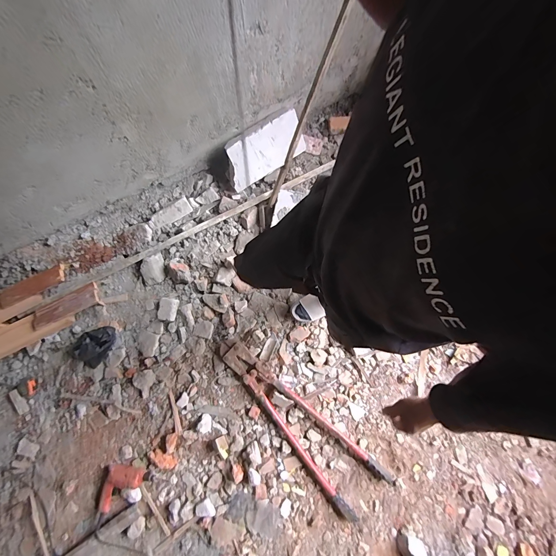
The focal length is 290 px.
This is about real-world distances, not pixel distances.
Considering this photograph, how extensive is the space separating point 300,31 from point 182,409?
1508 mm

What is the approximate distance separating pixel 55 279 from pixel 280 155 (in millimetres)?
1126

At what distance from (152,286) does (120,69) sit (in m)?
0.831

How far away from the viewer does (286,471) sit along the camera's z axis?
1208 mm

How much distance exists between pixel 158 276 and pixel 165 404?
56.3 centimetres

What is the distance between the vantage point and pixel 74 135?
0.937m

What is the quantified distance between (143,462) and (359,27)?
1.941 meters

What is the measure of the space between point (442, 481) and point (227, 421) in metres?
0.934

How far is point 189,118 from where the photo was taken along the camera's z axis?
3.603 feet

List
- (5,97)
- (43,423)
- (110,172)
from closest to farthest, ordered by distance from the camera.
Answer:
(5,97), (110,172), (43,423)

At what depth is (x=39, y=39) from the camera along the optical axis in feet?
2.251

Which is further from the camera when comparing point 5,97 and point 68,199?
point 68,199

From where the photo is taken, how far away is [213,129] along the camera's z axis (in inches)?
47.65

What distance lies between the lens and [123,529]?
3.779ft

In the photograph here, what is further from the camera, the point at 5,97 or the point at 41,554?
the point at 41,554

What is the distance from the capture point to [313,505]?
1.199 meters

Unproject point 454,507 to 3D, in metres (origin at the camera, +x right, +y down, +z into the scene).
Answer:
(0.721, 0.940, 1.198)

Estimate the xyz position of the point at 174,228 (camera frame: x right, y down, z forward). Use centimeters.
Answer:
(-48.9, -23.5, 137.9)

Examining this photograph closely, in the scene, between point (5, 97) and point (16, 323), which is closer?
point (5, 97)

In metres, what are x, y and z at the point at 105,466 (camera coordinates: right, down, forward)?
(-0.720, 0.789, 1.223)

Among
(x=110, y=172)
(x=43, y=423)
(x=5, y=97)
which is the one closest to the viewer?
(x=5, y=97)

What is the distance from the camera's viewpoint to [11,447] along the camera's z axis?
1246mm

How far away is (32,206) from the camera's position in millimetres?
1108
